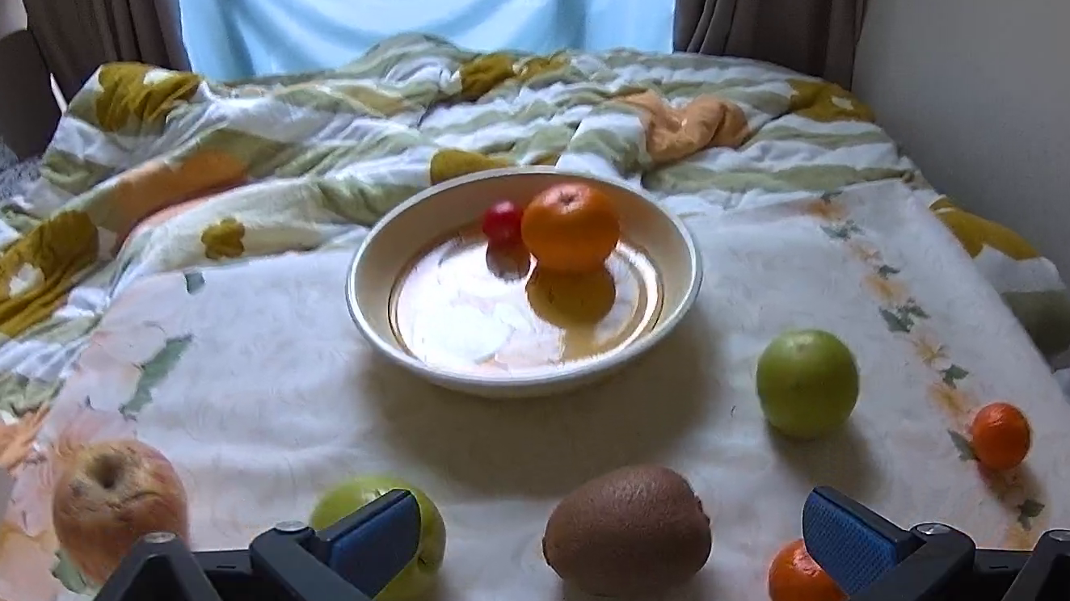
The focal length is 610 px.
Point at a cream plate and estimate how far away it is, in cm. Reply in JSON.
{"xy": [469, 316], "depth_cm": 33.2}
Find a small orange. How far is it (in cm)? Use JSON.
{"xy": [999, 429], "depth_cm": 25.9}
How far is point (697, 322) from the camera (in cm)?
34.1
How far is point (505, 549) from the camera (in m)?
0.240
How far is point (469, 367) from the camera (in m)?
0.305
